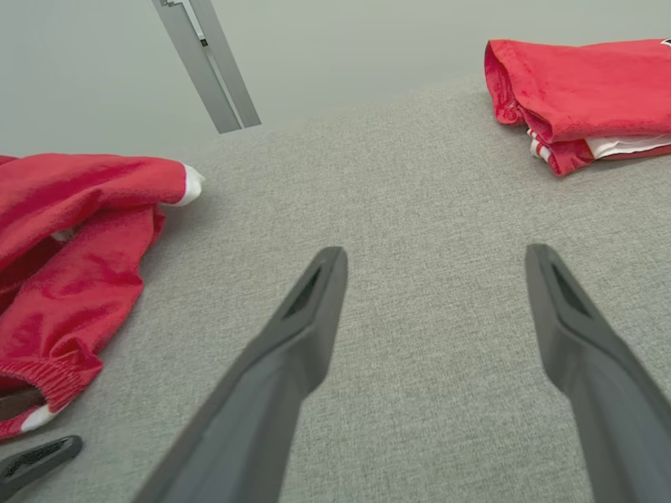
**Of the two, pixel [607, 139] and the slanted grey post at [184, 7], which is closest to the camera?**
pixel [607, 139]

**I'm trying to figure out if pixel [526, 137] or pixel [446, 312] is closer to the camera. Which?**
pixel [446, 312]

**So how far is pixel [136, 411] from the slanted grey post at [184, 7]? (Unit: centimetres) Round it. Digits only.**
66

**So how far is pixel [446, 312] from pixel [526, 137]? (Unit: centimetres) Round it. Digits only.**
18

